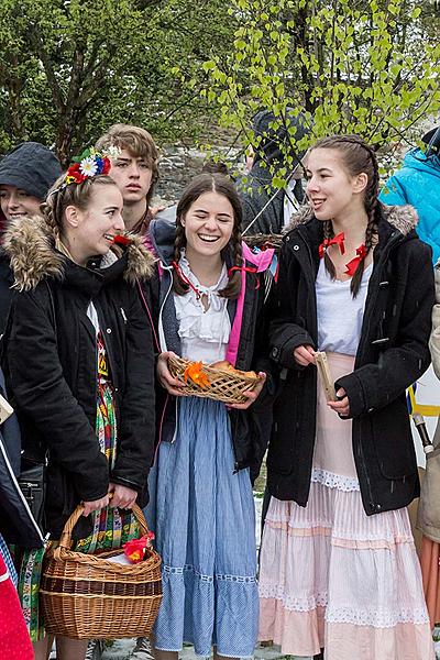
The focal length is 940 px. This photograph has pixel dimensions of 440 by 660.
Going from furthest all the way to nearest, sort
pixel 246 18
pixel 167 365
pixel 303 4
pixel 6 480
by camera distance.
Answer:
pixel 246 18 > pixel 303 4 > pixel 167 365 > pixel 6 480

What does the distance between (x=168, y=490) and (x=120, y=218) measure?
1.09 m

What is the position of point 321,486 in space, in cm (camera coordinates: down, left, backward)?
(65, -42, -387)

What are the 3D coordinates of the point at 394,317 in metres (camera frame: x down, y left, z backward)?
(-0.05, -0.69, -3.70)

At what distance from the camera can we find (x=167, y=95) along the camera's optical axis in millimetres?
17266

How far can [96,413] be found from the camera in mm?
3393

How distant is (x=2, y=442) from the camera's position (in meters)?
2.99

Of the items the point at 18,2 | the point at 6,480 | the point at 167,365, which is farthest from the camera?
the point at 18,2

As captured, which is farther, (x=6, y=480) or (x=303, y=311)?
(x=303, y=311)

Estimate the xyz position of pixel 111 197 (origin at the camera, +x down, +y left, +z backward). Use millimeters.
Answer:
(-488, 399, -3443)

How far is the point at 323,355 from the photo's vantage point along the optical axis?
3580 millimetres

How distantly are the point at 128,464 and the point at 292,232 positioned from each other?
4.01 feet

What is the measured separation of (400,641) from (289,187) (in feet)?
10.7

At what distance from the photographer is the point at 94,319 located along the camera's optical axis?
3447 millimetres

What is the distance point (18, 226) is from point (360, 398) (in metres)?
1.42

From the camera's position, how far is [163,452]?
373 centimetres

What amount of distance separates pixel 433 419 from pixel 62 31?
13059mm

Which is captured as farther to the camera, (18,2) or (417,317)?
(18,2)

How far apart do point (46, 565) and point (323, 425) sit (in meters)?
1.25

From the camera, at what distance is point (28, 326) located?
3232 millimetres

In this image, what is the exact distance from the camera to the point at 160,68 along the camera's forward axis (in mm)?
16328

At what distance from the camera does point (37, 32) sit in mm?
16109

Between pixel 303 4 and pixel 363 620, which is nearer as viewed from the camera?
pixel 363 620
